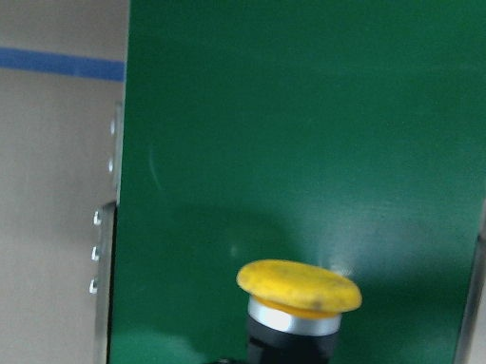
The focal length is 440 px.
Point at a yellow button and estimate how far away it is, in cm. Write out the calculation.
Location: (298, 289)
Endpoints: (238, 275), (359, 303)
Apparent span = √((359 − 238)² + (303 − 275)²) = 124 px
Physical span ≈ 4.2 cm
Distance = focal length × physical span ÷ apparent span = 440 × 4.2 ÷ 124 = 14.9 cm
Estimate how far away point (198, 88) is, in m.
0.17
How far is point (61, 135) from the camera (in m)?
0.24
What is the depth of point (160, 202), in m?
0.17
